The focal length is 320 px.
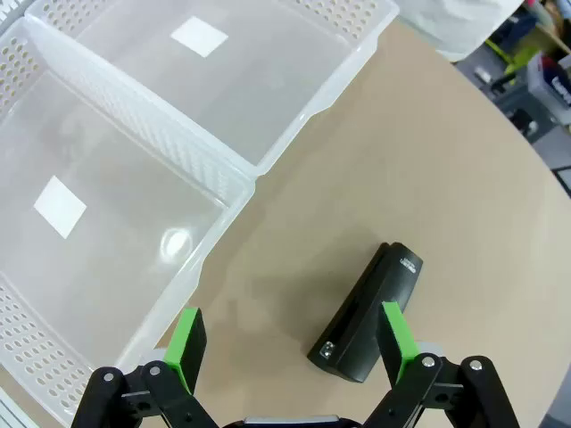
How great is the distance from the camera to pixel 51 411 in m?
0.145

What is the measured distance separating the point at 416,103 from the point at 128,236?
30.3 cm

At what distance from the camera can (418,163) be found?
295 mm

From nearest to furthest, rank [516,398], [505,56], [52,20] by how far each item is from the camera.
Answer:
[52,20]
[516,398]
[505,56]

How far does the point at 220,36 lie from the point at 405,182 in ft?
0.754

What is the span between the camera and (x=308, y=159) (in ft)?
0.909

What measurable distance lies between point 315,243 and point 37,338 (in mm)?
252

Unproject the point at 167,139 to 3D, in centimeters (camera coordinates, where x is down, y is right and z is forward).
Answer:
(-5.6, -8.4, 21.0)

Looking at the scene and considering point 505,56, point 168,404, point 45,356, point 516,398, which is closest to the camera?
point 168,404

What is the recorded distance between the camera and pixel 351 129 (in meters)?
0.288

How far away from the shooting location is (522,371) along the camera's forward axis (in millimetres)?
284

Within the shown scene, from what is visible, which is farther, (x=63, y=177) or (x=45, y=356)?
(x=63, y=177)

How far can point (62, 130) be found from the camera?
0.796 feet

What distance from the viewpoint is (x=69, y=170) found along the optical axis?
0.239m

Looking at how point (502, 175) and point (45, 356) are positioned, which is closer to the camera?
point (45, 356)

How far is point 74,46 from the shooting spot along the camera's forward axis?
0.185 m

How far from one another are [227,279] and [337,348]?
3.94 inches

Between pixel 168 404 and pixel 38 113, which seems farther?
pixel 38 113

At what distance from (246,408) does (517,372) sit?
31.1cm

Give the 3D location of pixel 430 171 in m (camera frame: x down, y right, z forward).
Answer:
(-0.048, 0.141, 0.296)

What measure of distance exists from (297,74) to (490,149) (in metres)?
0.233

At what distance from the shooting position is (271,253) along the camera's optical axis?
10.23 inches

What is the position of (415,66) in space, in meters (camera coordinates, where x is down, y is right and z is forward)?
(-0.172, 0.143, 0.314)
